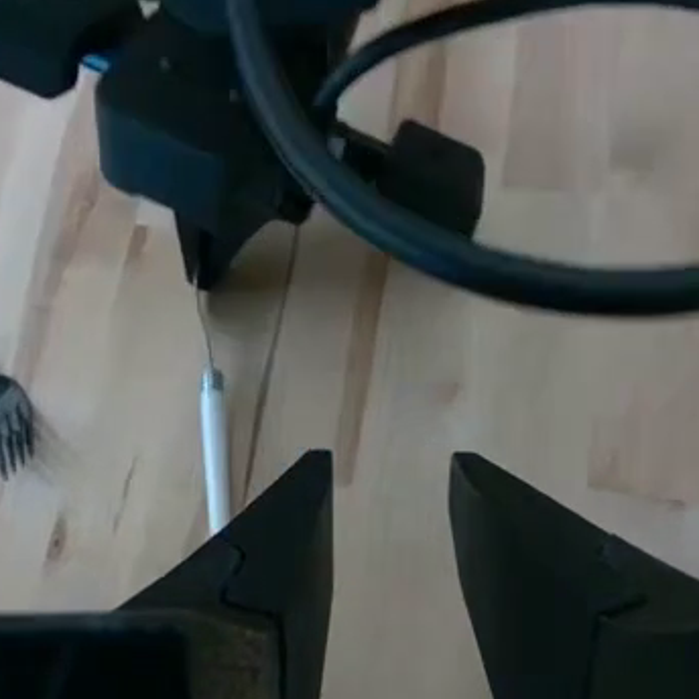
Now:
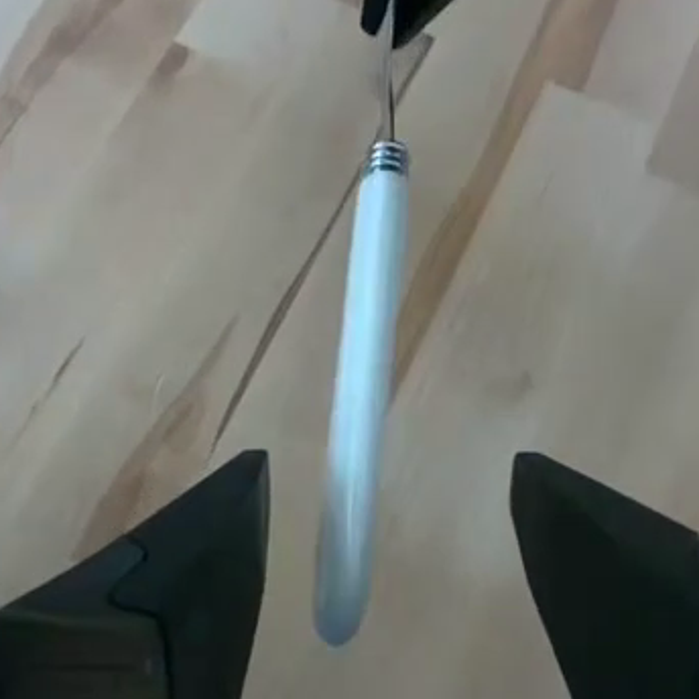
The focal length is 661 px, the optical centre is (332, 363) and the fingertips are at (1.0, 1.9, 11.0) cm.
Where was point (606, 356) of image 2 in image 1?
[512, 346]
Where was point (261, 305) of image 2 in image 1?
[247, 398]
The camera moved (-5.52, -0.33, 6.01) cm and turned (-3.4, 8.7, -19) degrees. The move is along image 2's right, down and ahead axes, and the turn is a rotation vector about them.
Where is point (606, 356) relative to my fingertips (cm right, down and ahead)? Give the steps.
Same point in image 1: (512, 346)
Lens distortion: small
With the camera's turn undone = (512, 346) rotated by (3.4, -8.7, 19) degrees = (412, 350)
Shift in x = 412 − 606 = -194 px
Pixels from centre = 412 − 332 = 80 px
Depth = (focal length × move right − pixels from centre × move ahead) ÷ shift = (661 × (-5.52) − 80 × 6.01) ÷ (-194) = (-3648.72 − 480.8) ÷ (-194) = -4129.52 ÷ (-194) = 21.3 cm
Right of the camera = (x − centre x) × depth ÷ focal length = (606 − 332) × 21.3 ÷ 661 = 8.8 cm
Down from the camera = (y − centre y) × depth ÷ focal length = (356 − 363) × 21.3 ÷ 661 = -0.2 cm
Offset = (right, down, depth) − fingertips = (8.8, -0.2, 21.3) − (1.0, 1.9, 11.0) = (7.8, -2.1, 10.3) cm
If I closed now, would that point be between the fingertips? no
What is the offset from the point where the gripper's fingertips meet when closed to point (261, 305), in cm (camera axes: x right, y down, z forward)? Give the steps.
Same point in image 1: (247, 398)
Lens distortion: small
With the camera's turn undone = (247, 398) rotated by (3.4, -8.7, 19) degrees = (143, 312)
Shift in x = 143 − 261 = -118 px
Pixels from centre = 143 − 332 = -189 px
Depth = (focal length × move right − pixels from centre × move ahead) ÷ shift = (661 × (-5.52) − (-189) × 6.01) ÷ (-118) = (-3648.72 − (-1135.89)) ÷ (-118) = -2512.83 ÷ (-118) = 21.3 cm
Right of the camera = (x − centre x) × depth ÷ focal length = (261 − 332) × 21.3 ÷ 661 = -2.3 cm
Down from the camera = (y − centre y) × depth ÷ focal length = (305 − 363) × 21.3 ÷ 661 = -1.9 cm
Offset = (right, down, depth) − fingertips = (-2.3, -1.9, 21.3) − (1.0, 1.9, 11.0) = (-3.3, -3.8, 10.3) cm
If I closed now, would that point be between the fingertips? no
